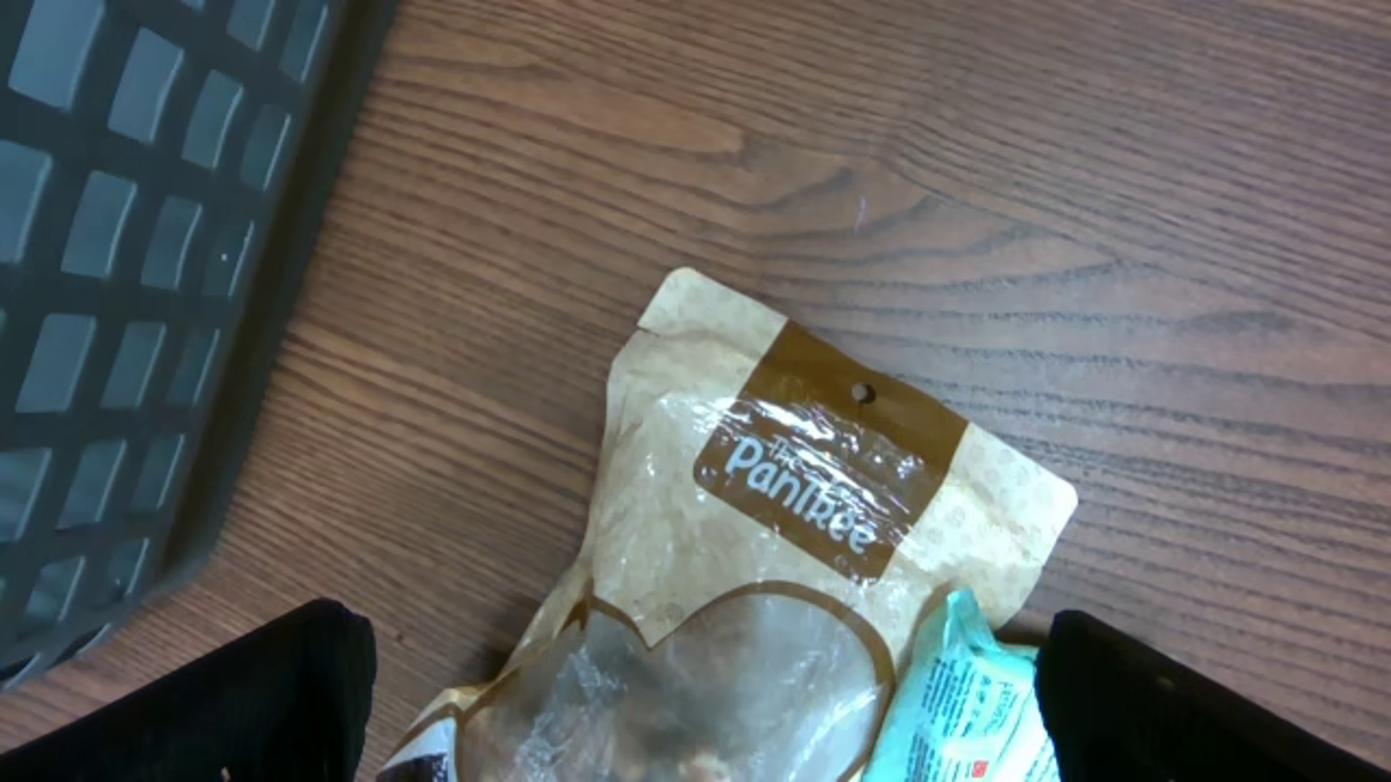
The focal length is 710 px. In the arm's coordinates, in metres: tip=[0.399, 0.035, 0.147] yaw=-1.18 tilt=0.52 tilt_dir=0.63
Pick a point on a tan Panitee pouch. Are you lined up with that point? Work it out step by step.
Tan Panitee pouch: pixel (809, 500)
Going straight down, the gripper lands at: (748, 518)
Offset right in the picture ~ 0.019 m
Offset up in the picture ~ 0.005 m
Picture right, in the arm's axes = (cos(yaw), sin(yaw)) = (cos(-1.18), sin(-1.18)) = (0.381, -0.925)
Picture up, in the arm's axes = (-sin(yaw), cos(yaw)) = (0.925, 0.381)
Move = offset right * picture right + offset up * picture up = 0.019 * (0.381, -0.925) + 0.005 * (0.925, 0.381) = (0.012, -0.016) m
Goal = tip + move = (0.399, 0.035) + (0.012, -0.016) = (0.411, 0.019) m
Length of the move = sqrt(0.012**2 + (-0.016)**2) = 0.02000 m
Lined up (within 0.02 m)? 0.02000 >= 0.02, so no
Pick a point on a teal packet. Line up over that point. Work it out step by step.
Teal packet: pixel (963, 730)
Going straight down, the gripper lands at: (748, 518)
Offset right in the picture ~ 0.064 m
Offset up in the picture ~ -0.060 m
Picture right, in the arm's axes = (cos(yaw), sin(yaw)) = (cos(-1.18), sin(-1.18)) = (0.381, -0.925)
Picture up, in the arm's axes = (-sin(yaw), cos(yaw)) = (0.925, 0.381)
Move = offset right * picture right + offset up * picture up = 0.064 * (0.381, -0.925) + (-0.060) * (0.925, 0.381) = (-0.031, -0.082) m
Goal = tip + move = (0.399, 0.035) + (-0.031, -0.082) = (0.368, -0.047) m
Length of the move = sqrt((-0.031)**2 + (-0.082)**2) = 0.088 m
Already lined up (within 0.02 m)? 0.088 >= 0.02, so no
